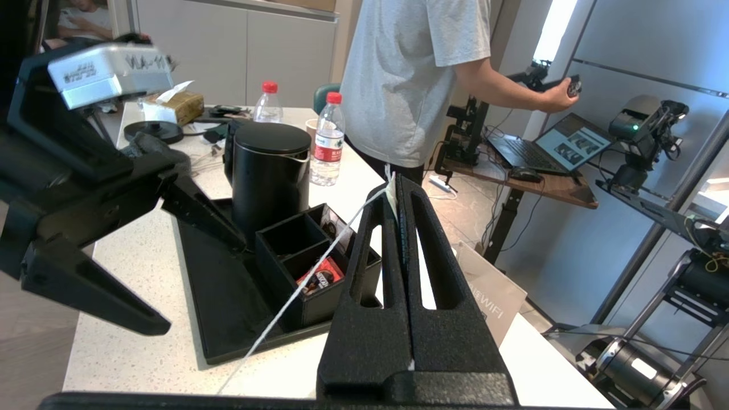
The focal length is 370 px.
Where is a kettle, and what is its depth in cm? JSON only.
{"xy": [271, 176], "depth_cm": 55.3}
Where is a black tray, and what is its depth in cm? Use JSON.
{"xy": [228, 307], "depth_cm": 50.5}
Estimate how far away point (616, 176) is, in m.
1.160
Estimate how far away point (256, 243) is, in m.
0.573
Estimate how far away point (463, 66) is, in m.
0.922
